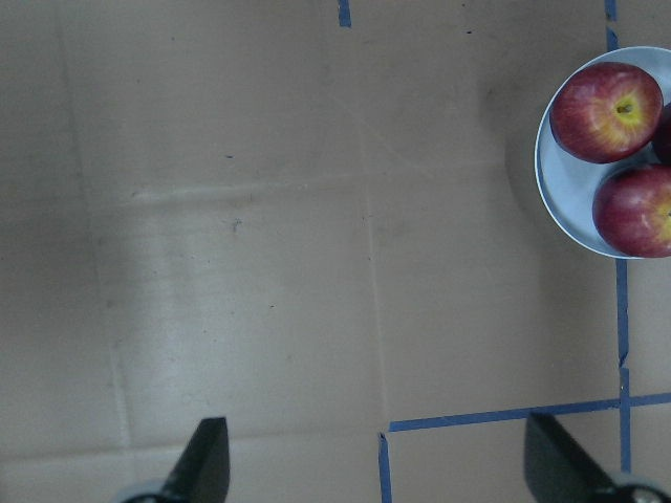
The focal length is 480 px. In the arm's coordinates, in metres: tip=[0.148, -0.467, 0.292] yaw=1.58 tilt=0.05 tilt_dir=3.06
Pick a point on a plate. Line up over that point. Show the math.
Plate: at (566, 209)
Spot straight below the gripper: (350, 299)
Gap right in the picture ≈ 0.197 m
Gap up in the picture ≈ 0.081 m
Picture right, in the arm's axes = (cos(yaw), sin(yaw)) = (cos(1.58), sin(1.58)) = (-0.009, 1.000)
Picture up, in the arm's axes = (-sin(yaw), cos(yaw)) = (-1.000, -0.009)
Move = gap right * picture right + gap up * picture up = 0.197 * (-0.009, 1.000) + 0.081 * (-1.000, -0.009) = (-0.083, 0.196) m
Target = tip + move = (0.148, -0.467) + (-0.083, 0.196) = (0.065, -0.271) m
Length of the move = sqrt((-0.083)^2 + 0.196^2) = 0.213 m
Lined up before moving (within 0.02 m)? 0.213 >= 0.02, so no
